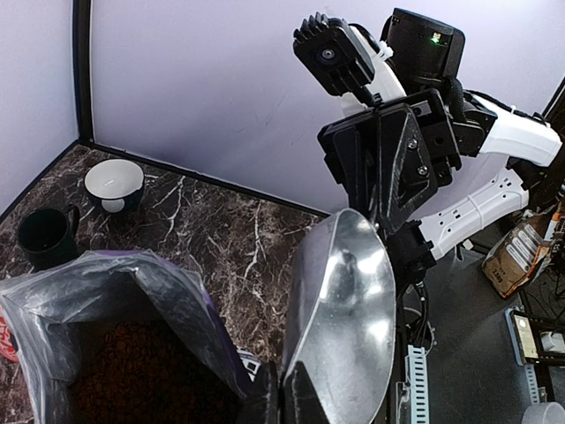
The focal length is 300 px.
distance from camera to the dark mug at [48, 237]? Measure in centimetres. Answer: Approximately 39.6 centimetres.
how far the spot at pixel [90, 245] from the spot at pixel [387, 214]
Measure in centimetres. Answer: Approximately 48.1 centimetres.
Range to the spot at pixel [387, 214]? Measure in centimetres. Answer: Approximately 15.9 centimetres.
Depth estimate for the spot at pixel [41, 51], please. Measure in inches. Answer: Approximately 16.3 inches.
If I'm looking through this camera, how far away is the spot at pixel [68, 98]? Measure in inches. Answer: Approximately 22.1 inches.
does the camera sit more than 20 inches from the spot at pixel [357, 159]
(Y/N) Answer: N.
